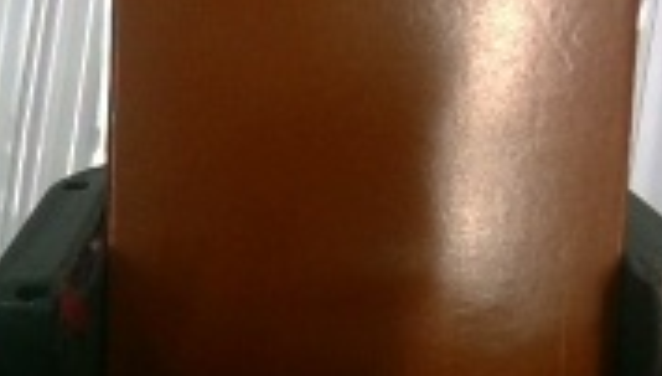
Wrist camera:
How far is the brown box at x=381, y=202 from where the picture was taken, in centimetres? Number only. 7.9
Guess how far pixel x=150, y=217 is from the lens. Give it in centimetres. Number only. 8.2
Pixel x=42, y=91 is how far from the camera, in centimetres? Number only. 23.9
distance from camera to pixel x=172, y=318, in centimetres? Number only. 8.1
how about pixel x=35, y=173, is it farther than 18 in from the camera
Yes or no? No.
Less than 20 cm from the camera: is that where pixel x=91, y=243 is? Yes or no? Yes.
